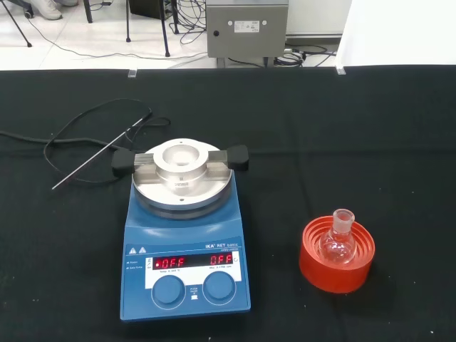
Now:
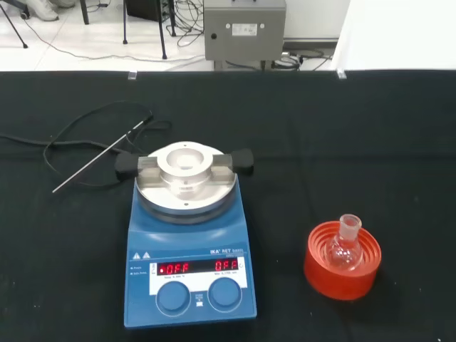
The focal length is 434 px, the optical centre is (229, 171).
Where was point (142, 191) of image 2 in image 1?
[139, 187]
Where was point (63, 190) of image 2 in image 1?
[62, 187]
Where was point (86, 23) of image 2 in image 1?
[90, 21]
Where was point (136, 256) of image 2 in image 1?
[132, 250]
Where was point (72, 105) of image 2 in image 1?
[72, 102]
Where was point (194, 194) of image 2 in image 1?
[190, 190]
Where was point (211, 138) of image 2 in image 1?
[211, 134]
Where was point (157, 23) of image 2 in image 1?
[159, 20]
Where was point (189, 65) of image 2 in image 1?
[191, 63]
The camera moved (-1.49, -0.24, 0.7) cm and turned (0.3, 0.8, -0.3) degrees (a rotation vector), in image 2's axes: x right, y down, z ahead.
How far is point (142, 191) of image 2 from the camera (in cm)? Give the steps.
Match in image 1: (139, 187)
Lens distortion: small
With the camera's turn undone = (139, 187) rotated by (-0.3, -0.8, 0.3) degrees = (133, 189)
Parallax in x = 133 - 142 = -9 px, too small to triangulate
Depth ≈ 59.2 cm
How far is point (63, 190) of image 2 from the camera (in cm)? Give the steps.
Match in image 1: (62, 187)
Lens distortion: small
With the camera's turn undone = (62, 187) rotated by (-0.3, -0.8, 0.3) degrees = (55, 188)
Parallax in x = 55 - 63 = -8 px, too small to triangulate
Depth ≈ 71.7 cm
